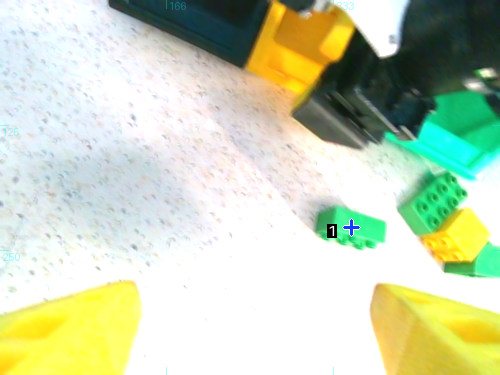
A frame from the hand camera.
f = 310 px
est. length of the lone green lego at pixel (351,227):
0.057 m.
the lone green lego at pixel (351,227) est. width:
0.029 m.
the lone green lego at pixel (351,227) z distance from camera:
0.239 m.
